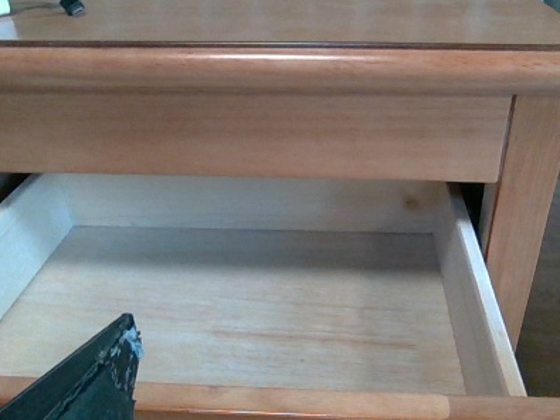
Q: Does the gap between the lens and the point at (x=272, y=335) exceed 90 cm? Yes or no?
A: No
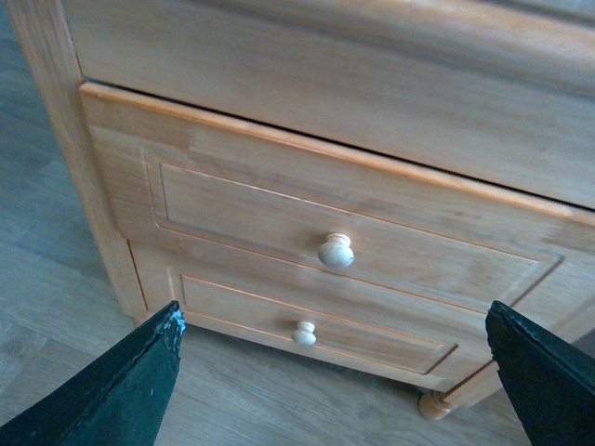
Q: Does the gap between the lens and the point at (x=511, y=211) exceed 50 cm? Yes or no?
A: No
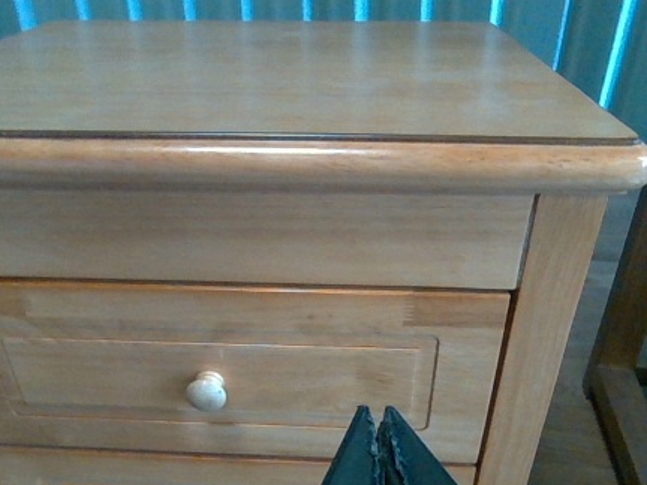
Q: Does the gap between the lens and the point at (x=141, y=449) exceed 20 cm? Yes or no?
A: Yes
